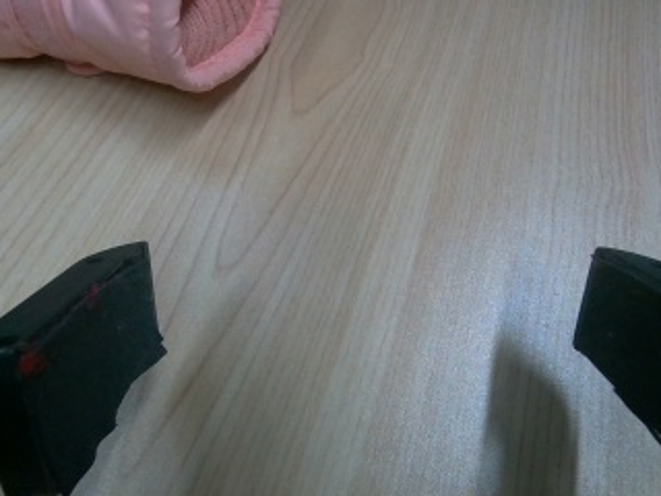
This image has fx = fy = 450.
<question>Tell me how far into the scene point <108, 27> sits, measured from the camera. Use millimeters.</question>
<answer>123 mm</answer>
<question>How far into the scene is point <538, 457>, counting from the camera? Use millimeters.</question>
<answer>95 mm</answer>
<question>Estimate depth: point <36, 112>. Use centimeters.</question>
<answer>14.5 cm</answer>
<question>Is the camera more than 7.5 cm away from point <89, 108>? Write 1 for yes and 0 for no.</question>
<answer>1</answer>
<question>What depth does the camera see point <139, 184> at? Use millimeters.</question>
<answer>131 mm</answer>
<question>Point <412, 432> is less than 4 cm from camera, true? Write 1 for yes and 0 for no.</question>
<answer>0</answer>
